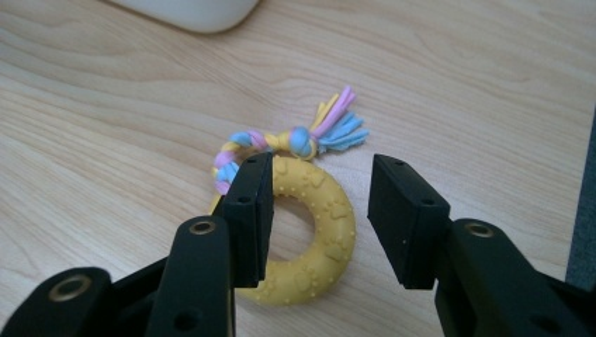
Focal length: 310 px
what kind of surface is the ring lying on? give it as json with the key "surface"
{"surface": "light wood-grain tabletop"}
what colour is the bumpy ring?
yellow
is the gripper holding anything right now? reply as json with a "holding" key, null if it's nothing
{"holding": null}
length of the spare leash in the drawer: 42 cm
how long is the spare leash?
42 cm
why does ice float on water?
ice floats because it's less dense than liquid water.
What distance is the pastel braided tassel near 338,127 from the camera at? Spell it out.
Seventeen centimetres
